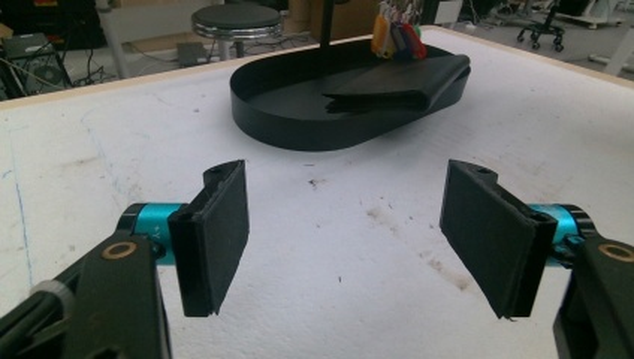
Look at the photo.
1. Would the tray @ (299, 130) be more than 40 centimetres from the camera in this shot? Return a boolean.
false
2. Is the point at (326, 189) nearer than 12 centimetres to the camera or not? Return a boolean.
false
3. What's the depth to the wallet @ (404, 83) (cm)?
Looking through the camera, the wallet @ (404, 83) is about 28.3 centimetres away.
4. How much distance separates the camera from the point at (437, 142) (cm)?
The depth of the point at (437, 142) is 30.0 centimetres.
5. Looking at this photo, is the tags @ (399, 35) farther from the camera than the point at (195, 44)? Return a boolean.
false
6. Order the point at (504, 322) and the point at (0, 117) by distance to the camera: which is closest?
Between the point at (504, 322) and the point at (0, 117), the one closer to the camera is the point at (504, 322).
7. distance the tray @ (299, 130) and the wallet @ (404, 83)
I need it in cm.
As the crow flies, the tray @ (299, 130) to the wallet @ (404, 83) is 10.3 centimetres.
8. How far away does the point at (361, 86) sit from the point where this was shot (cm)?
In this image, the depth of the point at (361, 86) is roughly 29.7 centimetres.
